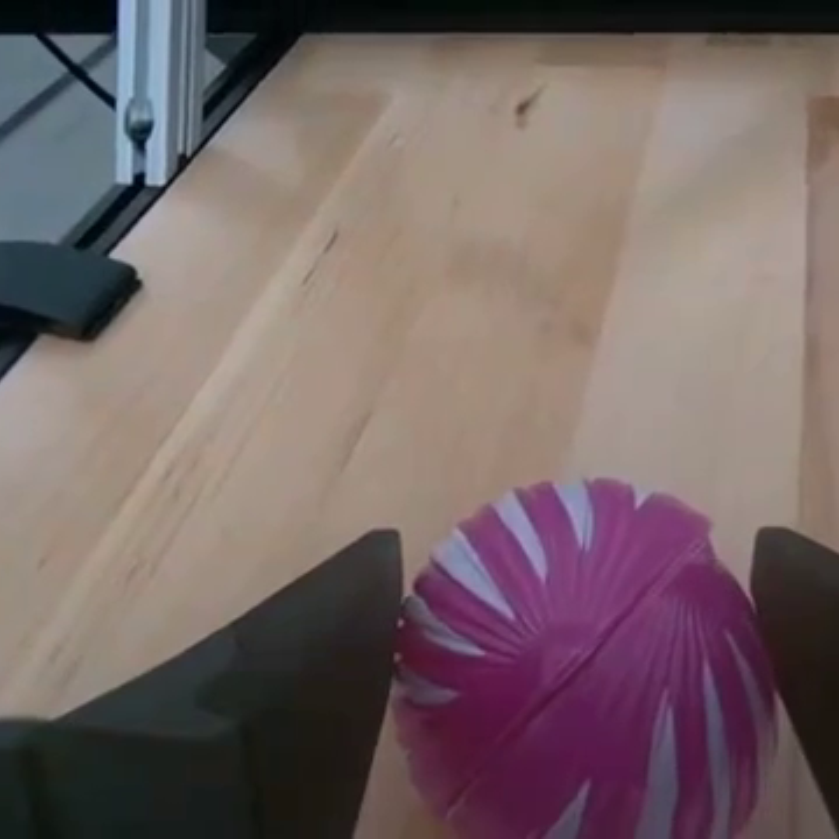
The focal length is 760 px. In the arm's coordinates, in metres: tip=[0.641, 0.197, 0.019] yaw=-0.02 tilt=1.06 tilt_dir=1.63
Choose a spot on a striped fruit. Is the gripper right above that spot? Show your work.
Striped fruit: at (581, 628)
Going straight down, the gripper lands at: (589, 553)
Offset right in the image ≈ -0.002 m
Offset up in the image ≈ -0.016 m
Image right, in the arm's axes = (cos(yaw), sin(yaw)) = (cos(-0.02), sin(-0.02)) = (1.000, -0.020)
Image up, in the arm's axes = (-sin(yaw), cos(yaw)) = (0.020, 1.000)
Move = offset right * image right + offset up * image up = -0.002 * (1.000, -0.020) + (-0.016) * (0.020, 1.000) = (-0.002, -0.016) m
Target = tip + move = (0.641, 0.197) + (-0.002, -0.016) = (0.639, 0.181) m
Distance to move = sqrt((-0.002)^2 + (-0.016)^2) = 0.016 m
Lined up (within 0.02 m)? 0.016 < 0.02, so yes
